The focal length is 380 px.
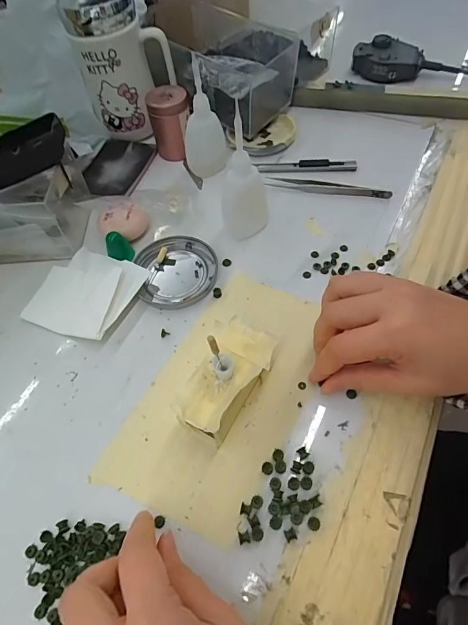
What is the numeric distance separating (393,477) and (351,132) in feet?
1.358

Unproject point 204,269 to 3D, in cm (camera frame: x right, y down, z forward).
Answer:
(-2.8, -4.0, 35.3)

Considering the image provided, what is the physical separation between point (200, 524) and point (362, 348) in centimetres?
15.2

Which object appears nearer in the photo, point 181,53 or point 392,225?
point 392,225

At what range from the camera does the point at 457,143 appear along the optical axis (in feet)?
1.379

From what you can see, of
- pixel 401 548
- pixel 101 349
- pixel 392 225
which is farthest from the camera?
pixel 392 225

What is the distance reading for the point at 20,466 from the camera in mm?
270

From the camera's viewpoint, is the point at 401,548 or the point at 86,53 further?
the point at 86,53

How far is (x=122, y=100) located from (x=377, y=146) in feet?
1.030

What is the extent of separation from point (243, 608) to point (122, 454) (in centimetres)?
12.0

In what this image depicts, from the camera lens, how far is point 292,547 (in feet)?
0.760

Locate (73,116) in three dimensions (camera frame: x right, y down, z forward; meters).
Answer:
(-0.189, -0.232, 0.450)

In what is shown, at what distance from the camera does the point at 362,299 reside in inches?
9.74

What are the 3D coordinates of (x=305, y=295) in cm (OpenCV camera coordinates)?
(6.2, -1.4, 33.0)

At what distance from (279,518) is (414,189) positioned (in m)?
0.341

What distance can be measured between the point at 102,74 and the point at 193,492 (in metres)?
0.417

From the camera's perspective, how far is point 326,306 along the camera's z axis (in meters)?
0.262

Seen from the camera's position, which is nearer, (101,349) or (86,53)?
(101,349)

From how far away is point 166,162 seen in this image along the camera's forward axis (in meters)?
0.453

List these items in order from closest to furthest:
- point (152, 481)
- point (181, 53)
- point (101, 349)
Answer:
point (152, 481) < point (101, 349) < point (181, 53)

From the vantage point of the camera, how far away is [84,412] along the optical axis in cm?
28.8

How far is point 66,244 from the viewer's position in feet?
1.180

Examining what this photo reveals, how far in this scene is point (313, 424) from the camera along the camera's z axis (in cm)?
26.9
